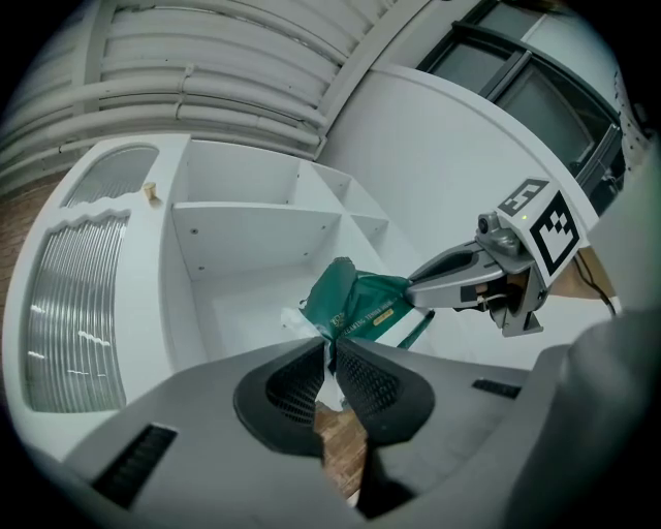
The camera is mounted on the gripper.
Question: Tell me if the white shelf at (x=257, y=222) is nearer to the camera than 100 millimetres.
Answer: no

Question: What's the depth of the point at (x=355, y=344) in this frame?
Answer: approx. 96 millimetres

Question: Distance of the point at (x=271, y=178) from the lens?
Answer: approx. 526 millimetres

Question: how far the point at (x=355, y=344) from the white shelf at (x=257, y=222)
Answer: approx. 297 millimetres

